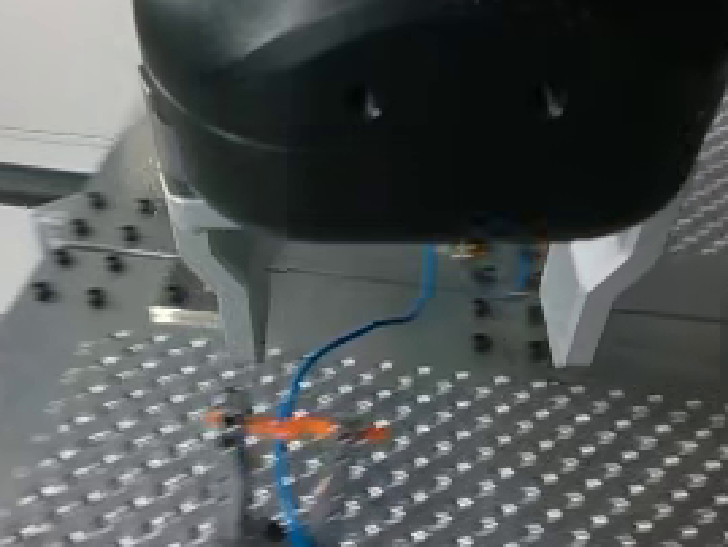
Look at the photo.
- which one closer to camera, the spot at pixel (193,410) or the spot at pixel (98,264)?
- The spot at pixel (193,410).
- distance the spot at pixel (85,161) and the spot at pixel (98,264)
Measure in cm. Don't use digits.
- One hundred forty-four centimetres.
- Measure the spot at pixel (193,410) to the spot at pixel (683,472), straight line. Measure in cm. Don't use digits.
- Twenty-three centimetres.
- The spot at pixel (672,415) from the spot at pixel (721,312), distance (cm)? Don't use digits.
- Ten centimetres.
